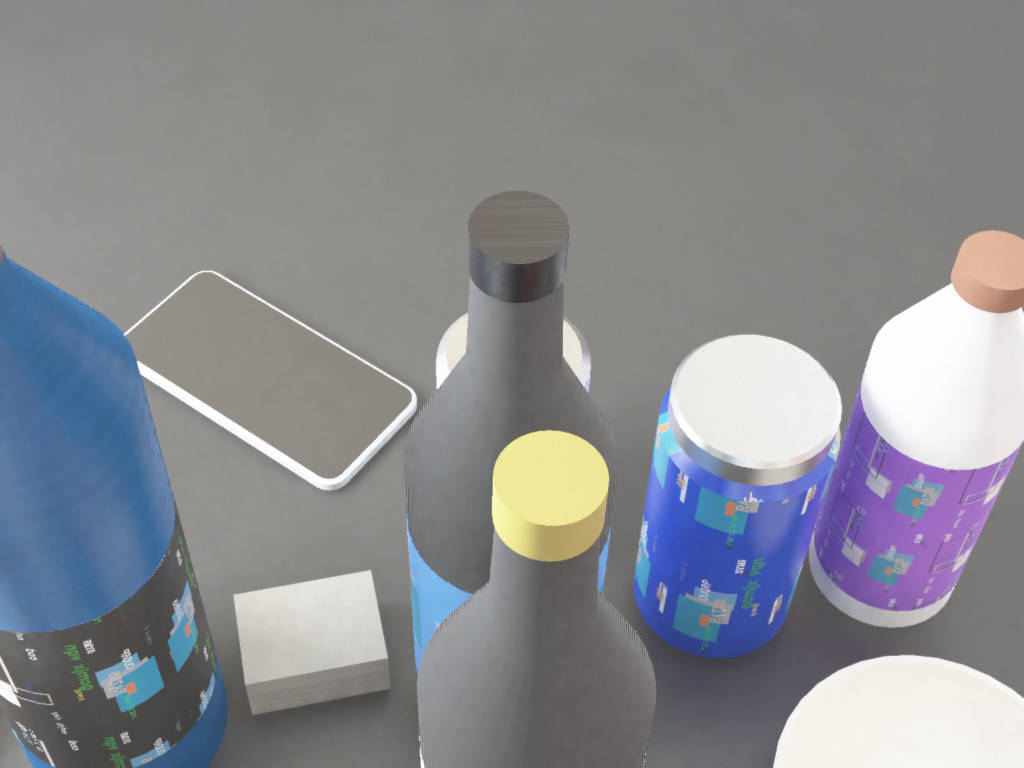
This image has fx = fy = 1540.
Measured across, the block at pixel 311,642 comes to 2.4 in.
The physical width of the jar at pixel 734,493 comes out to 2.8 in.
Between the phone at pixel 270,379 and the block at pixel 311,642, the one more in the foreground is the block.
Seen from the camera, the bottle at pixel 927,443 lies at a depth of 24.0 in.
